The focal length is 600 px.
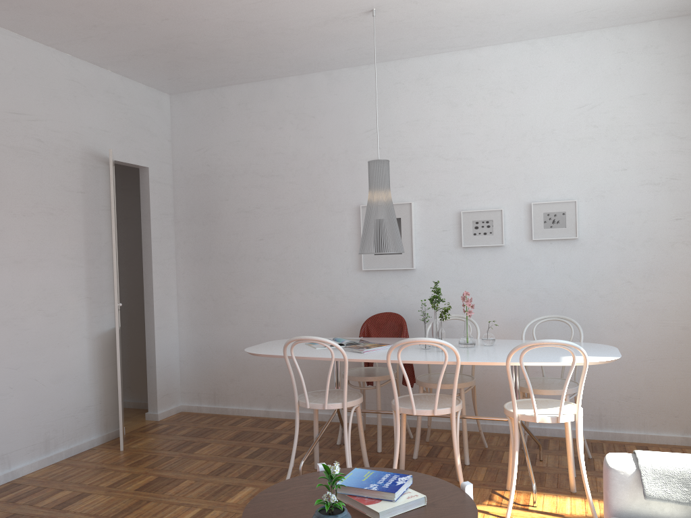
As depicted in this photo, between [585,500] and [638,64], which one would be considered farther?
[638,64]

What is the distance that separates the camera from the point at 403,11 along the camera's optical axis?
3809 millimetres

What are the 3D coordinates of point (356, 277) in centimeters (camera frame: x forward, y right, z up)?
(489, 9, -7)

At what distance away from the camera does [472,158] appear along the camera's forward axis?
454cm

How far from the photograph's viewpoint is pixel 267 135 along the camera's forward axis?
16.9 ft

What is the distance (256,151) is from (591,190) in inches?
107

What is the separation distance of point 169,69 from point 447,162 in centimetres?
234

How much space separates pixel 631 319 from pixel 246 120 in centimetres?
346

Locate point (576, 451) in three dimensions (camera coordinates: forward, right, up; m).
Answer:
(4.03, 1.56, -1.23)

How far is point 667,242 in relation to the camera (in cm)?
410

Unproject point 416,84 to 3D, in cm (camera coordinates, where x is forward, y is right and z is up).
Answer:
(468, 56, 145)

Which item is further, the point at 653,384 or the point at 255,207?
the point at 255,207

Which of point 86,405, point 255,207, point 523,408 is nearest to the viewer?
point 523,408

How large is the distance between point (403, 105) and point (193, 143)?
196 cm

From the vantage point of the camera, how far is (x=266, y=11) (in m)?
3.74

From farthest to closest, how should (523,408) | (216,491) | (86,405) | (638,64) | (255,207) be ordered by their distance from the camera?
1. (255,207)
2. (86,405)
3. (638,64)
4. (216,491)
5. (523,408)

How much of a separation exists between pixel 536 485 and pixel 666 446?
4.07 ft

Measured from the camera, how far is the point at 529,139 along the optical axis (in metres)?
4.39

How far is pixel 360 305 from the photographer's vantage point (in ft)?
16.0

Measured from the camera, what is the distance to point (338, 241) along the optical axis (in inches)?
194

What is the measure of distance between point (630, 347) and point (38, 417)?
410cm

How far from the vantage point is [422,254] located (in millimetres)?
4694
